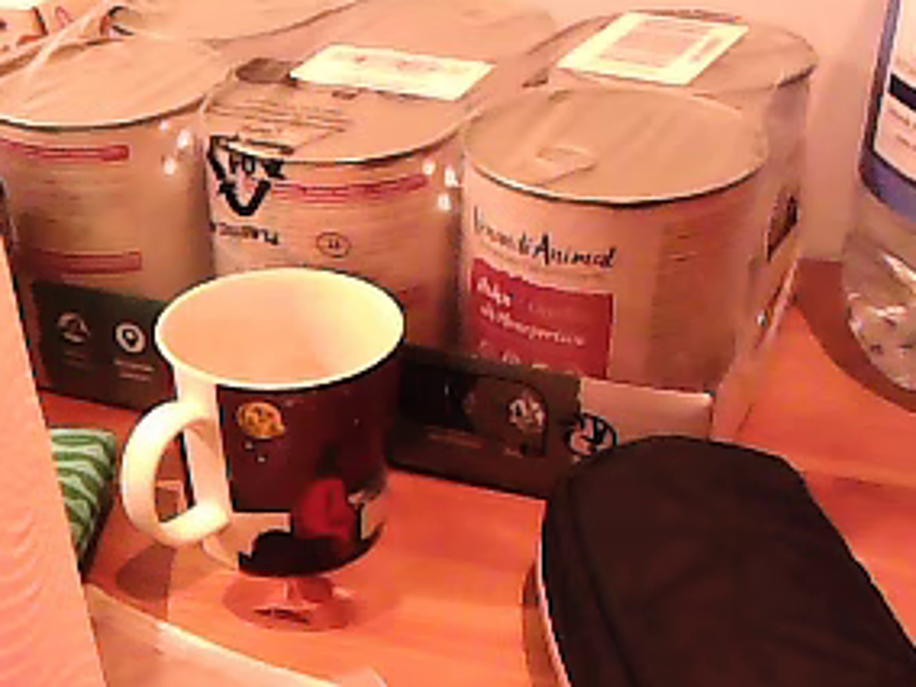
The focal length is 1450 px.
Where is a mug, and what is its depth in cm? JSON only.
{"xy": [278, 414], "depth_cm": 46.1}
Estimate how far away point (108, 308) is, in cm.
58.3
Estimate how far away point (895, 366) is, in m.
0.586
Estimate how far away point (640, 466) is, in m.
0.464
